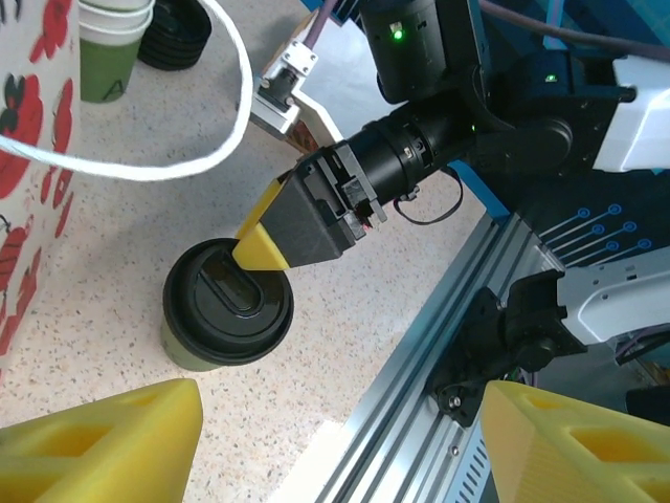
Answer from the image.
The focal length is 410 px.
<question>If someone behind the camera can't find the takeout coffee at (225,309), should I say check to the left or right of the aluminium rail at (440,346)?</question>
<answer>left</answer>
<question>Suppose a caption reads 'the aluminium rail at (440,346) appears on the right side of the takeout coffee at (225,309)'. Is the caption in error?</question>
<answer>no</answer>
